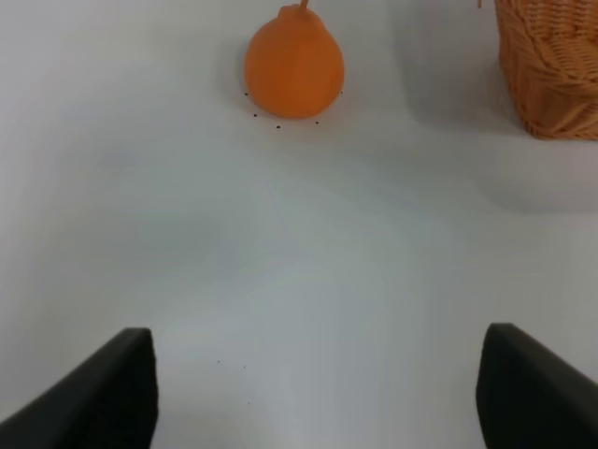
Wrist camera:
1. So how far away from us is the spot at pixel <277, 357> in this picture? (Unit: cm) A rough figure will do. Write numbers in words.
thirty-eight centimetres
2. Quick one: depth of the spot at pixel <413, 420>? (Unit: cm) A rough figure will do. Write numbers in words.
thirty-five centimetres
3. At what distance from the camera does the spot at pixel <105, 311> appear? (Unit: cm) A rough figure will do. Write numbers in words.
forty centimetres
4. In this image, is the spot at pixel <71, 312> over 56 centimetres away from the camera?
no
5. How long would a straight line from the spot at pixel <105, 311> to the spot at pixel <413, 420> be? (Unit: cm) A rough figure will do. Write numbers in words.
twenty-two centimetres
